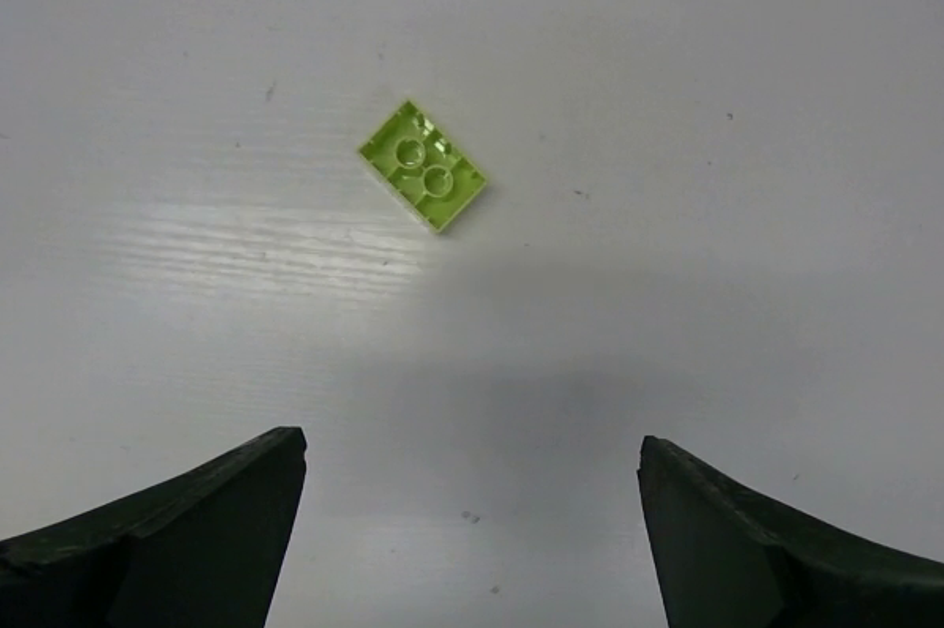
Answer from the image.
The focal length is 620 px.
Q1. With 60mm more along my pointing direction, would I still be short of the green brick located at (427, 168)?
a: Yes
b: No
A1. a: Yes

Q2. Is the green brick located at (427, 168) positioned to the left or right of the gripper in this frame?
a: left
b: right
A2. a: left

